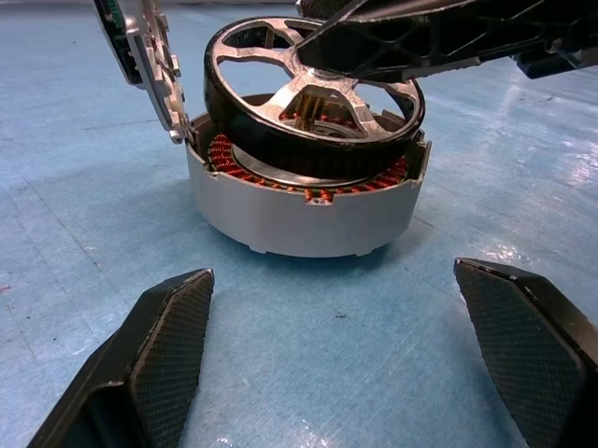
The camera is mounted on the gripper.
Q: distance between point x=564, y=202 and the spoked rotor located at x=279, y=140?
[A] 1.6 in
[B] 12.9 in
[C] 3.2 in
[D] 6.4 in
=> [D]
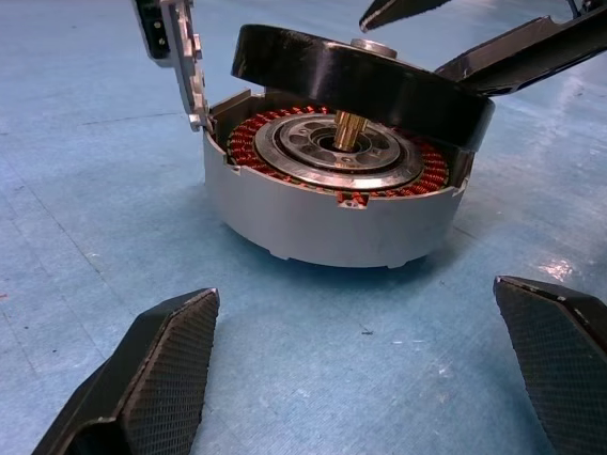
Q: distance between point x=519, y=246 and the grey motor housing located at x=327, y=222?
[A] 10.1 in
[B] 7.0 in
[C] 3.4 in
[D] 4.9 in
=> [C]
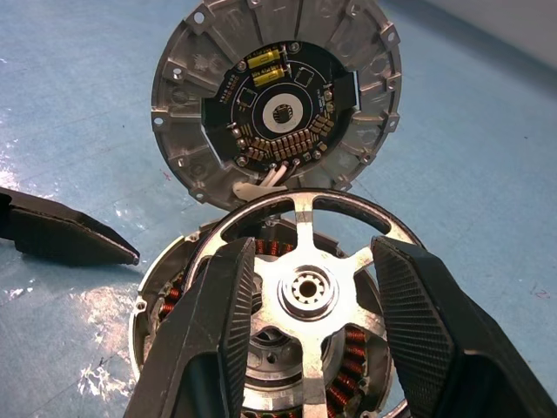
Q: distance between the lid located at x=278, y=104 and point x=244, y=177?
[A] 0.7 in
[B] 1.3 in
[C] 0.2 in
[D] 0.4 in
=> [B]
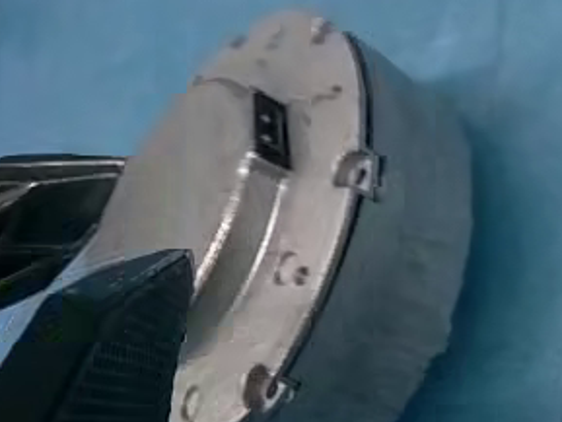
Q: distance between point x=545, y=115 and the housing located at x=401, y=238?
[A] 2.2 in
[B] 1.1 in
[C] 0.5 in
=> [A]
